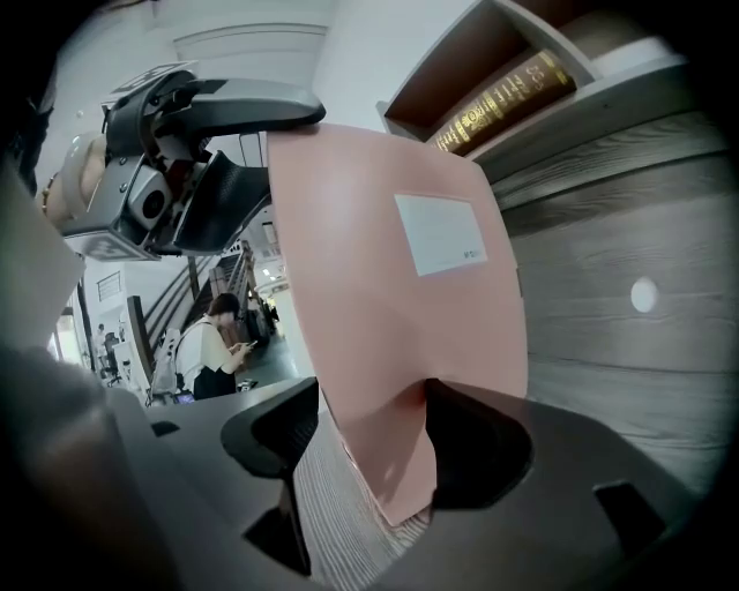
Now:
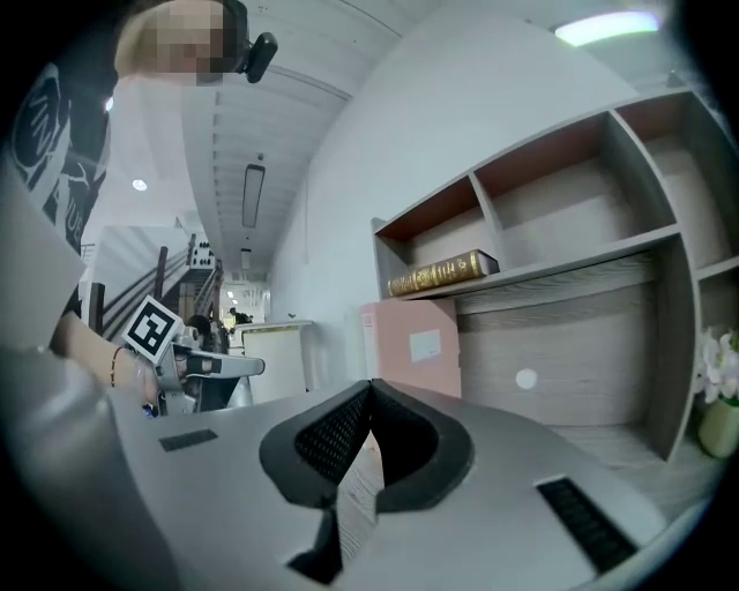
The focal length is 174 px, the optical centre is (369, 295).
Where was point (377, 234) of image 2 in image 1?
[387, 116]
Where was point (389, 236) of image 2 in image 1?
[405, 118]
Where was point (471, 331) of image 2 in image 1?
[554, 224]
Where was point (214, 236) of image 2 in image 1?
hidden
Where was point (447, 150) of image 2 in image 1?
out of view
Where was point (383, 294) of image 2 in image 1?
hidden
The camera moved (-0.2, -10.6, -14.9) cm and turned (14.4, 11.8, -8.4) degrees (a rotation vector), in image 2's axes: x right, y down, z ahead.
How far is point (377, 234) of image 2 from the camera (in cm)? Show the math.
Same point in image 1: (387, 116)
Lens distortion: too large to triangulate
Depth by eye ≈ 51.2 cm
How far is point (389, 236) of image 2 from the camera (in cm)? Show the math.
Same point in image 1: (405, 118)
Lens distortion: too large to triangulate
Depth by eye ≈ 52.7 cm
